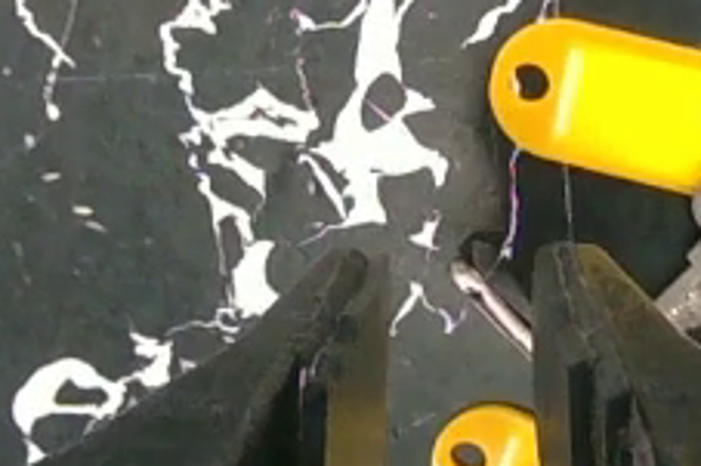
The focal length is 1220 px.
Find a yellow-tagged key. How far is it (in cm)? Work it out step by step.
Location: (591, 97)
Edge pixels: (636, 181), (669, 43)
Size in pixels = √((669 − 636)² + (181 − 43)²) = 142 px
Actual size ≈ 2.1 cm
Distance = focal length × actual size ÷ size in pixels = 1220 × 2.1 ÷ 142 = 18.0 cm
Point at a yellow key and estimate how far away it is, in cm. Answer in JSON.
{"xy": [489, 445], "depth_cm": 20.1}
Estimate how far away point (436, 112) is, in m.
0.192
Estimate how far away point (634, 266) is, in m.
0.191
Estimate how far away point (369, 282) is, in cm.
14.0
